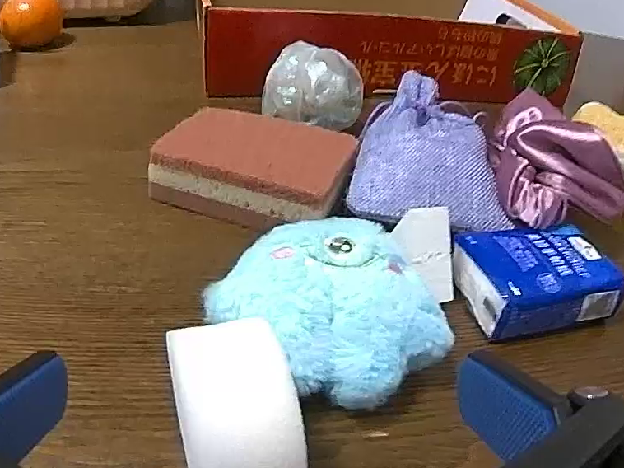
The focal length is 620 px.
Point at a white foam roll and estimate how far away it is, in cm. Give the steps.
Pixel: (239, 417)
Endpoints: (179, 427), (300, 407)
Size in the image = sqrt((300 - 179)**2 + (427 - 407)**2) = 123 px
Physical size ~ 3.2 cm
Distance from the camera = focal length * physical size / size in the image = 620 * 3.2 / 123 = 16.1 cm
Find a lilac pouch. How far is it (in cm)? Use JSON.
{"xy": [421, 170], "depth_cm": 30.9}
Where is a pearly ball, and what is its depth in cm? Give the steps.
Pixel: (314, 83)
Endpoints: (266, 74), (363, 95)
Size in the image = sqrt((363 - 266)**2 + (95 - 74)**2) = 99 px
Physical size ~ 6.5 cm
Distance from the camera = focal length * physical size / size in the image = 620 * 6.5 / 99 = 40.7 cm
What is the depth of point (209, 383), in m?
0.15
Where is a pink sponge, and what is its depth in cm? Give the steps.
Pixel: (252, 174)
Endpoints: (151, 148), (342, 189)
Size in the image = sqrt((342 - 151)**2 + (189 - 148)**2) = 195 px
Physical size ~ 10.1 cm
Distance from the camera = focal length * physical size / size in the image = 620 * 10.1 / 195 = 32.1 cm
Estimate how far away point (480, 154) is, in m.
0.32
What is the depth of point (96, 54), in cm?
54.0
